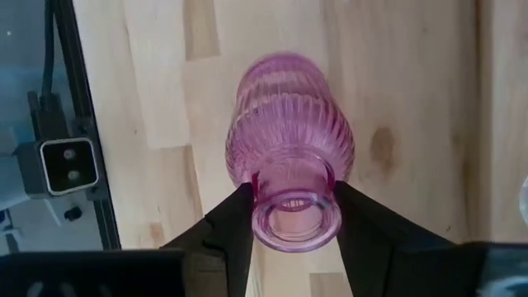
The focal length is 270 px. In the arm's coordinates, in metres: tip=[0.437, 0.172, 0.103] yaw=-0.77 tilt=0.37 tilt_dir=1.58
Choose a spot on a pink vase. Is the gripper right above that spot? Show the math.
Pink vase: pixel (290, 141)
Going straight down, the gripper lands at: (294, 194)
Offset right in the picture ≈ -0.004 m
Offset up in the picture ≈ 0.021 m
Picture right, in the arm's axes = (cos(yaw), sin(yaw)) = (cos(-0.77), sin(-0.77)) = (0.718, -0.696)
Picture up, in the arm's axes = (-sin(yaw), cos(yaw)) = (0.696, 0.718)
Move = offset right * picture right + offset up * picture up = -0.004 * (0.718, -0.696) + 0.021 * (0.696, 0.718) = (0.012, 0.018) m
New position = tip + move = (0.437, 0.172) + (0.012, 0.018) = (0.449, 0.190) m
Length of the move = sqrt(0.012^2 + 0.018^2) = 0.022 m
Lined up (within 0.02 m)? 0.022 >= 0.02, so no
